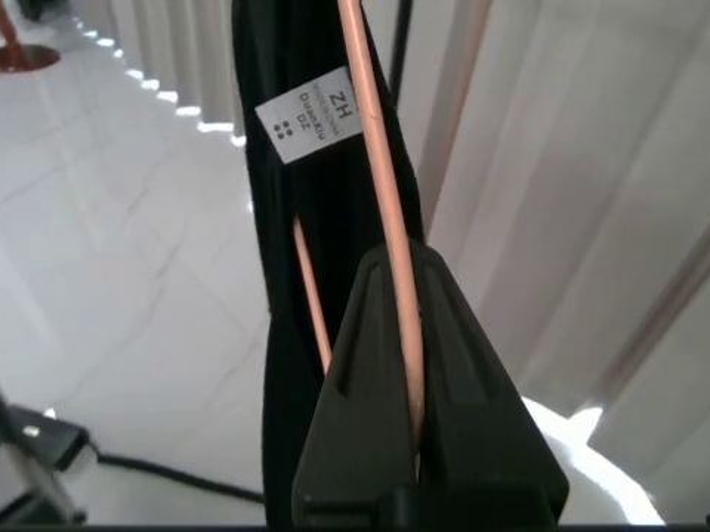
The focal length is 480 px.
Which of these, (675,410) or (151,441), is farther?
(151,441)

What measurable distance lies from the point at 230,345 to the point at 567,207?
96.8 centimetres

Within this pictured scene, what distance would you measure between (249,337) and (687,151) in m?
1.146

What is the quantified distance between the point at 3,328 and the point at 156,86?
155.3 centimetres

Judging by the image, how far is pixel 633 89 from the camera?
802 mm

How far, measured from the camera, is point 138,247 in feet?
5.341

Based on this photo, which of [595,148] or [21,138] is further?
[21,138]

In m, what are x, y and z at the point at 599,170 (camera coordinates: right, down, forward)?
(0.460, -0.180, 0.895)

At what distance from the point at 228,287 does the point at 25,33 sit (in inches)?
90.57

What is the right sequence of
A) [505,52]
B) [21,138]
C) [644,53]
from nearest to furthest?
1. [644,53]
2. [505,52]
3. [21,138]

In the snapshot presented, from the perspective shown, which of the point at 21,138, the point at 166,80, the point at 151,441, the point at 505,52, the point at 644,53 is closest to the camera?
the point at 644,53

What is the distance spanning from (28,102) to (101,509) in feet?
6.529

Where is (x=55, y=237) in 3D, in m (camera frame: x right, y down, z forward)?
(-1.009, -0.098, 1.606)

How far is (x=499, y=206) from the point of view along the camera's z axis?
1.085 m

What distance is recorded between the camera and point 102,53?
8.659 ft

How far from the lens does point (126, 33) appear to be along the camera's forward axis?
2450 mm

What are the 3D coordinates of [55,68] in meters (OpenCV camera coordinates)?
(-1.557, -1.027, 2.465)

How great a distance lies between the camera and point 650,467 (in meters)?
1.070

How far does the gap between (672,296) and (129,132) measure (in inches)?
83.02

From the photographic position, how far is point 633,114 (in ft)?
2.682

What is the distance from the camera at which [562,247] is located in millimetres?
1015

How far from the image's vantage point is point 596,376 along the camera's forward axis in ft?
3.622
